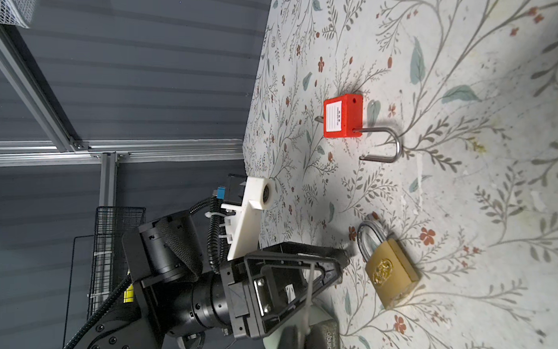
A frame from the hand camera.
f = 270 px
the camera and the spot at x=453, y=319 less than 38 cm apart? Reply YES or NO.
YES
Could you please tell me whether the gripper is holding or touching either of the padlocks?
No, the gripper does not appear to be holding or touching either padlock.
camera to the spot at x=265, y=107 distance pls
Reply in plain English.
In camera coordinates, the spot at x=265, y=107 has a depth of 58.5 cm.
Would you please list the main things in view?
Two padlocks, a floral-patterned surface, a black robot arm, metal framing and a wire basket.
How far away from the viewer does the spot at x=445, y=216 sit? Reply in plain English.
The depth of the spot at x=445, y=216 is 17.6 cm.
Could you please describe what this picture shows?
A black robot arm is beside a floral-patterned surface with a red padlock and a brass-coloured padlock on it, with grey panels and metal framing behind.
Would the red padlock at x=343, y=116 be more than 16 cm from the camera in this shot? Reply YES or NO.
YES
